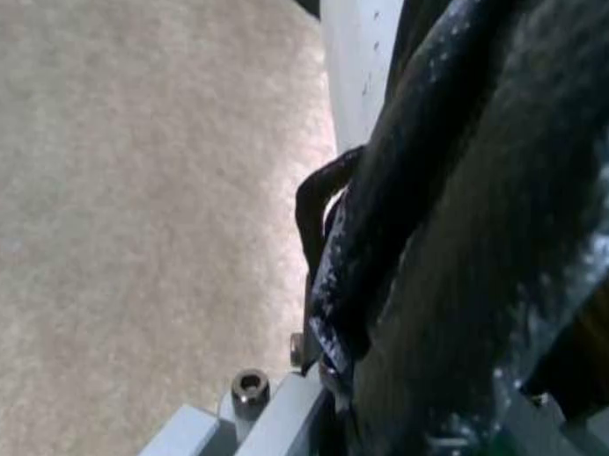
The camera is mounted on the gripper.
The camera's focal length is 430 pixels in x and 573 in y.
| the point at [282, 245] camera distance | 0.46 meters |
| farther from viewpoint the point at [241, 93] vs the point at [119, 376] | The point at [241, 93] |
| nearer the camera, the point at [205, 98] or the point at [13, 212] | The point at [13, 212] |
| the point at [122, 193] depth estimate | 0.38 meters |
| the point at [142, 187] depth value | 0.39 meters |
